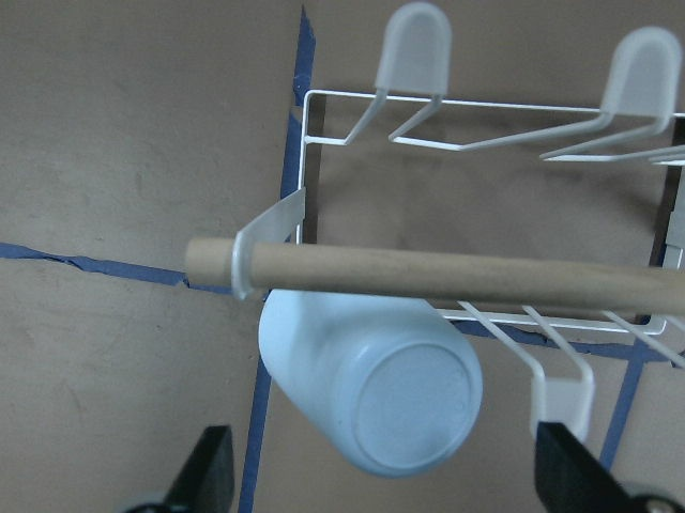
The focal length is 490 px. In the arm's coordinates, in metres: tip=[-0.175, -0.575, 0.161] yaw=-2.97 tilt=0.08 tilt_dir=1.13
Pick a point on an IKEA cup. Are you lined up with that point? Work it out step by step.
IKEA cup: pixel (375, 395)
Spot straight below the gripper: (382, 439)
Error right in the picture ≈ -0.002 m
Error up in the picture ≈ 0.016 m
Picture right, in the arm's axes = (cos(yaw), sin(yaw)) = (cos(-2.97), sin(-2.97)) = (-0.985, -0.171)
Picture up, in the arm's axes = (-sin(yaw), cos(yaw)) = (0.171, -0.985)
Move = error right × picture right + error up × picture up = -0.002 × (-0.985, -0.171) + 0.016 × (0.171, -0.985) = (0.005, -0.015) m
New position = tip + move = (-0.175, -0.575) + (0.005, -0.015) = (-0.170, -0.590) m
Distance to move = √(0.005² + (-0.015)²) = 0.016 m
Lined up (within 0.02 m)? 0.016 < 0.02, so yes
